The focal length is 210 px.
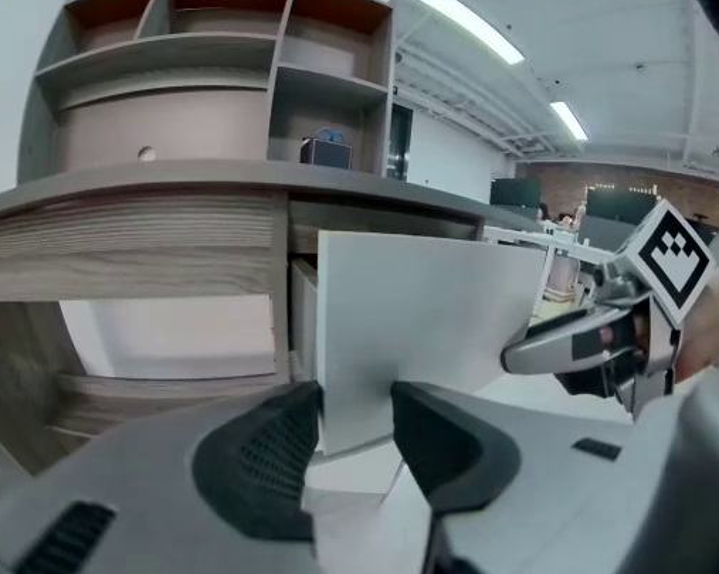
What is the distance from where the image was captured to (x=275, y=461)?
6.9cm

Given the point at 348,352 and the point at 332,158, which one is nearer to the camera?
the point at 348,352

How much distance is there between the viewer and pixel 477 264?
4.58 inches

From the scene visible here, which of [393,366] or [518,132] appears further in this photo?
[518,132]

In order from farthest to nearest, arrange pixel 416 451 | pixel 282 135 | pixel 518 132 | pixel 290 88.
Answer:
pixel 518 132 → pixel 282 135 → pixel 290 88 → pixel 416 451

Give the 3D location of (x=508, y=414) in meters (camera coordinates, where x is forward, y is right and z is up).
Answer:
(0.063, 0.054, -0.047)

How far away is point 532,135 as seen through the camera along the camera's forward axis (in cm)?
254.5

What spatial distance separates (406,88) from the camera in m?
2.265

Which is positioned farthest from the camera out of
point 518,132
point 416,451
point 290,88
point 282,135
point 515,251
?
point 518,132

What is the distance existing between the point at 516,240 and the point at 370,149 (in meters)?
1.918

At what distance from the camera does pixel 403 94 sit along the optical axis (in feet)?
7.324

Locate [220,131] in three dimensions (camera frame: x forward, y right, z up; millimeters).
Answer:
(339, -291, 327)

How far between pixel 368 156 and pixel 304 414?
1.647 feet

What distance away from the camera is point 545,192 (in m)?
3.200

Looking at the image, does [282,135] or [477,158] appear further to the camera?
[477,158]

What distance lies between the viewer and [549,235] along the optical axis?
4.668 feet

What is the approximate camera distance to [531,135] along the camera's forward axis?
8.405ft

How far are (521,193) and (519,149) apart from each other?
3.025 meters

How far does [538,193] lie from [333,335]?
2.302m

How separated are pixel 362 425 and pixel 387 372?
3.7 cm

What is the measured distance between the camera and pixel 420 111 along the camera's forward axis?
8.868 feet

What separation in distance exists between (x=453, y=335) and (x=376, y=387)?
0.174ft

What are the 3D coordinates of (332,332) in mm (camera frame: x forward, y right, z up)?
(95, -12, -20)
